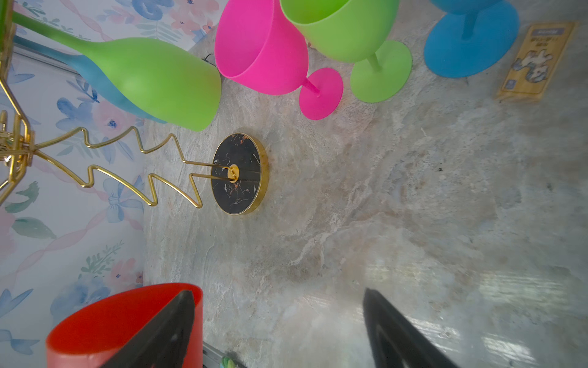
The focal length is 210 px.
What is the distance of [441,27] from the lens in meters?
0.23

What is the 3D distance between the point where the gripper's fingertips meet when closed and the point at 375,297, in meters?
0.04

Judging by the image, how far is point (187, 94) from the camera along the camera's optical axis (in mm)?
233

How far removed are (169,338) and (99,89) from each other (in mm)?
328

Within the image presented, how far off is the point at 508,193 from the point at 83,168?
0.96 meters

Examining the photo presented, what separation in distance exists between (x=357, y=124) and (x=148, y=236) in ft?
2.37

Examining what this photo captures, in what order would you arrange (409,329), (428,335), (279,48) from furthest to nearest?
(428,335), (279,48), (409,329)

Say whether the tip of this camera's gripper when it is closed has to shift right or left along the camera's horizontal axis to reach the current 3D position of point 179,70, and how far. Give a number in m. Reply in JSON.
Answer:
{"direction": "left", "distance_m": 0.105}

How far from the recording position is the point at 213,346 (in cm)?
45.8

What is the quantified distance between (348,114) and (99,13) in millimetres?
640

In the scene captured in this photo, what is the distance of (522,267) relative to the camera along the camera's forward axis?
191 millimetres

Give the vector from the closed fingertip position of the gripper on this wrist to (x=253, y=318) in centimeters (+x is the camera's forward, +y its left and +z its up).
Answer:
(29.6, 4.5, -18.8)

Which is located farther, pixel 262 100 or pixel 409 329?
pixel 262 100

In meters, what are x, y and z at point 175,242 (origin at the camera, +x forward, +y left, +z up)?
(0.584, 0.291, -0.155)

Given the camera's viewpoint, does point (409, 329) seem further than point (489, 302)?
No

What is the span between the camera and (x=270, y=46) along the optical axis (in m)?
0.18

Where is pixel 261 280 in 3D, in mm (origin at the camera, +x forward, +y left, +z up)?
(383, 30, -167)

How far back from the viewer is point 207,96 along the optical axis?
0.24 m

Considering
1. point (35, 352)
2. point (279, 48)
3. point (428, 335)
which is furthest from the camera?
point (35, 352)

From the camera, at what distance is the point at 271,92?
23.9 centimetres

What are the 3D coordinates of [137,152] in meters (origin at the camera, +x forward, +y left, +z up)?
(0.787, 0.534, 0.114)

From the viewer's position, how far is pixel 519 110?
0.643ft

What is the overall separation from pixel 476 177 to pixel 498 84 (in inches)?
3.48

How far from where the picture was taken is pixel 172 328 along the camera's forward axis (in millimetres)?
76

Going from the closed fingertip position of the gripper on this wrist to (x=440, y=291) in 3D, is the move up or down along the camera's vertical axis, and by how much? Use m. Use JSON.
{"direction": "down", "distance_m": 0.060}

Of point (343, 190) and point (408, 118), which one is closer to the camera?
point (408, 118)

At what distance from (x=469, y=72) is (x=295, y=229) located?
0.28m
